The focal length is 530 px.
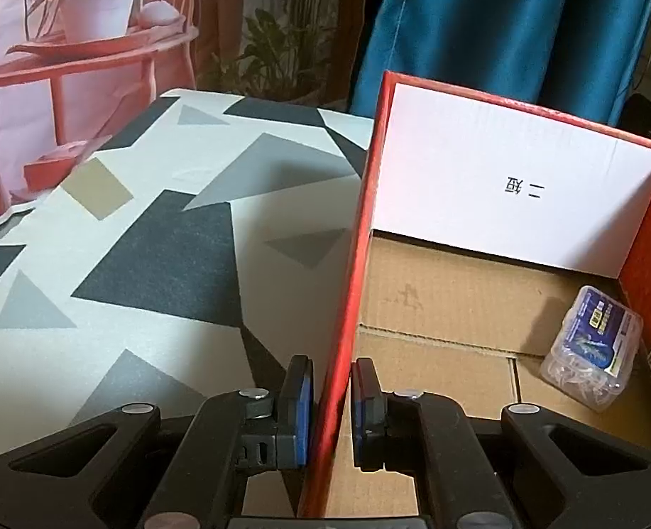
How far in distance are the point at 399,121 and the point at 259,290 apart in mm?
147

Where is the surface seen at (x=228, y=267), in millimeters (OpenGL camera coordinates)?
(-65, -2, -355)

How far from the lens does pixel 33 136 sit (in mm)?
809

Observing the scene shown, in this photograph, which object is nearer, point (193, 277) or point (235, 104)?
point (193, 277)

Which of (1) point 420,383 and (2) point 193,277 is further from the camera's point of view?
(2) point 193,277

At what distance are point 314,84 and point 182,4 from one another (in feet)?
1.50

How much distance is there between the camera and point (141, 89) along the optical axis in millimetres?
927

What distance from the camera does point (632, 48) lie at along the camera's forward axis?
1.765 ft

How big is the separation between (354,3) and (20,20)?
837 millimetres

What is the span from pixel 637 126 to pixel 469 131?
2.852 feet

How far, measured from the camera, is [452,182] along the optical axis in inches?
14.35

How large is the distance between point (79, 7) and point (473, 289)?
78.1 centimetres

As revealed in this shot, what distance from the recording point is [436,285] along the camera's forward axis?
364mm

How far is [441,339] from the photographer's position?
32.5cm

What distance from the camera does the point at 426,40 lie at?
54.3 centimetres

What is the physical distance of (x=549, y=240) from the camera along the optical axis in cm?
37.5

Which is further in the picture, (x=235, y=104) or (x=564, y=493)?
(x=235, y=104)

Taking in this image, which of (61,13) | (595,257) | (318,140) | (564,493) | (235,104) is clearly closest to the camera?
(564,493)

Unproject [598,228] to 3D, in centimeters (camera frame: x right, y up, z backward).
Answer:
(20.7, 2.6, -36.6)

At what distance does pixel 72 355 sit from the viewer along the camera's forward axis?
275mm

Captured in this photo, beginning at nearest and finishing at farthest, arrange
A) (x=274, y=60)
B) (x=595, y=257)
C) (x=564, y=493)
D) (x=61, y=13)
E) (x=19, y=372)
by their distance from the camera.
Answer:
(x=564, y=493) < (x=19, y=372) < (x=595, y=257) < (x=61, y=13) < (x=274, y=60)

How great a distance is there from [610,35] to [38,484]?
2.185ft

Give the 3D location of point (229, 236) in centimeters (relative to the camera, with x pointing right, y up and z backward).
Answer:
(-7.0, 2.0, -38.2)
